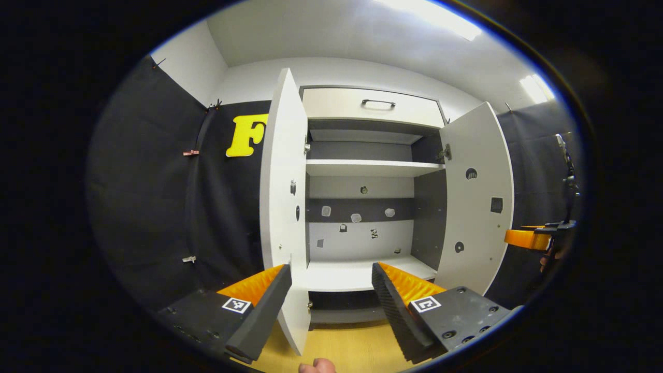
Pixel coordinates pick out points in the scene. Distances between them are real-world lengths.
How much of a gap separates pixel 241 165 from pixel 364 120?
601 mm

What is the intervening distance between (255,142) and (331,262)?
71.4 centimetres

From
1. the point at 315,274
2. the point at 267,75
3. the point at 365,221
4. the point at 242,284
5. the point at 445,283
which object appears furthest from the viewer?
the point at 267,75

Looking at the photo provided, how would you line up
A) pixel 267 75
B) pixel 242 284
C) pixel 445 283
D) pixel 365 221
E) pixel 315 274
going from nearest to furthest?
1. pixel 242 284
2. pixel 445 283
3. pixel 315 274
4. pixel 365 221
5. pixel 267 75

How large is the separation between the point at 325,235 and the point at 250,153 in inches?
22.08

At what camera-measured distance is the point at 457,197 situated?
353mm

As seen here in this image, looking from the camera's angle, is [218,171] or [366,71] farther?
[366,71]

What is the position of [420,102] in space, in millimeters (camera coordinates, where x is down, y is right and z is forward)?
(-337, 291, 439)

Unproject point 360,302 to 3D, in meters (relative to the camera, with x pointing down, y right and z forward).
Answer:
(0.455, 0.090, 0.466)

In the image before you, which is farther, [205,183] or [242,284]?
[205,183]

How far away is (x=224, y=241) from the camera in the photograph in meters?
0.66

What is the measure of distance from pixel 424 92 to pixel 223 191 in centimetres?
152.5

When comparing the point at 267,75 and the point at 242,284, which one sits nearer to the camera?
the point at 242,284

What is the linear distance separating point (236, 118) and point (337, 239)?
0.87 meters

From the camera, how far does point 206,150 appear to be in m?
0.67

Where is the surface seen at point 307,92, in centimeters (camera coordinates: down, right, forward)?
(-35.2, -8.7, 44.9)

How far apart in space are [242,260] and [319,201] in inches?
21.09

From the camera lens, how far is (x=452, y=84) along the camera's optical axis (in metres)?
1.00

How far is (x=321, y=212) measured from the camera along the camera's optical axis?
0.64m

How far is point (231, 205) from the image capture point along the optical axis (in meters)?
0.69

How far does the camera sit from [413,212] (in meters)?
0.64

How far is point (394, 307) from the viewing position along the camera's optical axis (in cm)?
7.0

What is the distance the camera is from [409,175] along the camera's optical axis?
611 millimetres
